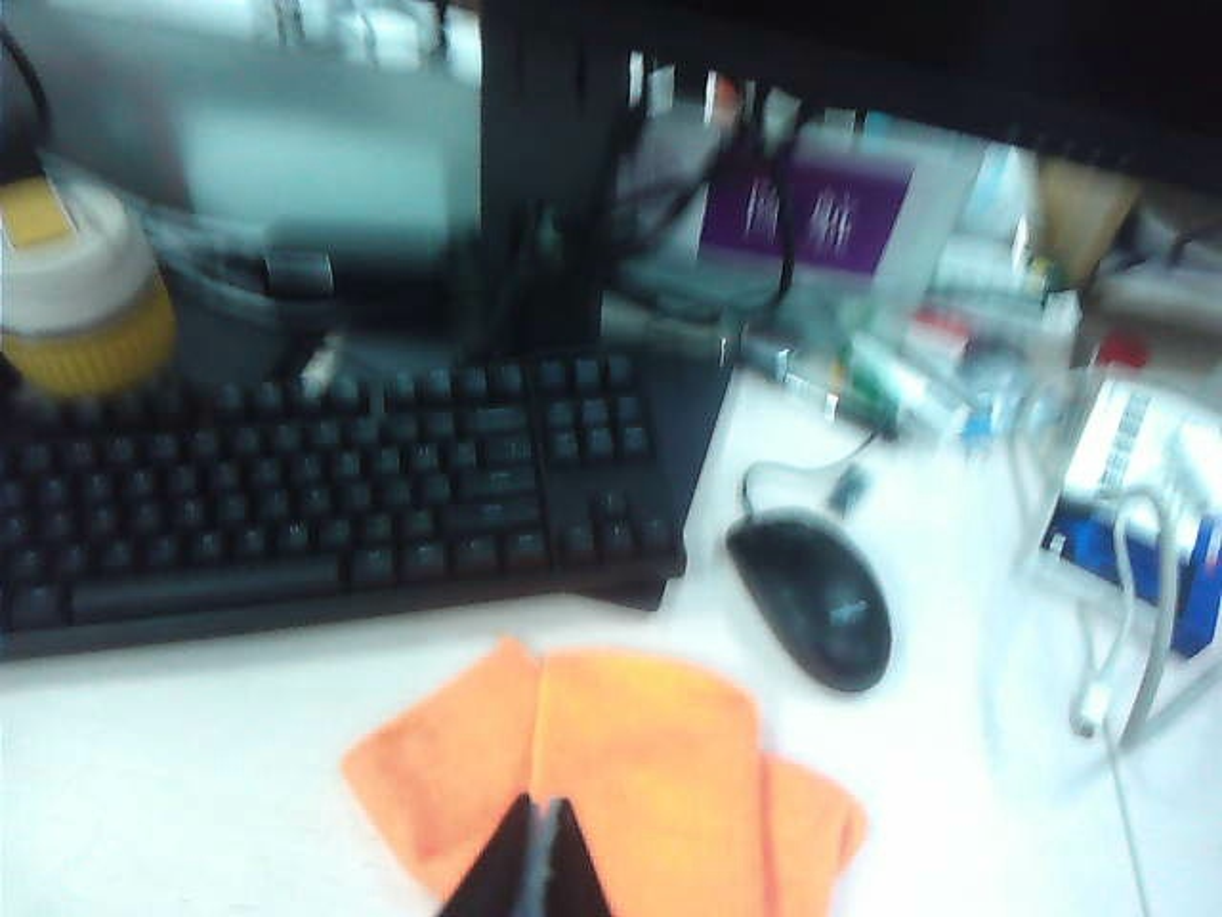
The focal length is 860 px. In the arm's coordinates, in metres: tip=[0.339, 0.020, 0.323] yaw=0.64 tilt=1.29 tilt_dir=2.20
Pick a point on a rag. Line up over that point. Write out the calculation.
Rag: at (631, 763)
Where the gripper would land: below the picture
Gap right in the picture ~ 0.029 m
Gap up in the picture ~ 0.134 m
Picture right, in the arm's axes = (cos(yaw), sin(yaw)) = (cos(0.64), sin(0.64)) = (0.802, 0.597)
Picture up, in the arm's axes = (-sin(yaw), cos(yaw)) = (-0.597, 0.802)
Move = gap right * picture right + gap up * picture up = 0.029 * (0.802, 0.597) + 0.134 * (-0.597, 0.802) = (-0.057, 0.125) m
Target = tip + move = (0.339, 0.020) + (-0.057, 0.125) = (0.282, 0.145) m
Length of the move = sqrt((-0.057)**2 + 0.125**2) = 0.137 m
Lined up already (within 0.02 m)? 0.137 >= 0.02, so no
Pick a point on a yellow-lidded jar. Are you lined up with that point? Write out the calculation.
Yellow-lidded jar: at (75, 289)
Where the gripper would land: below the picture
Gap right in the picture ~ -0.247 m
Gap up in the picture ~ 0.303 m
Picture right, in the arm's axes = (cos(yaw), sin(yaw)) = (cos(0.64), sin(0.64)) = (0.802, 0.597)
Picture up, in the arm's axes = (-sin(yaw), cos(yaw)) = (-0.597, 0.802)
Move = gap right * picture right + gap up * picture up = -0.247 * (0.802, 0.597) + 0.303 * (-0.597, 0.802) = (-0.379, 0.096) m
Target = tip + move = (0.339, 0.020) + (-0.379, 0.096) = (-0.040, 0.116) m
Length of the move = sqrt((-0.379)**2 + 0.096**2) = 0.391 m
Lined up (within 0.02 m)? 0.391 >= 0.02, so no
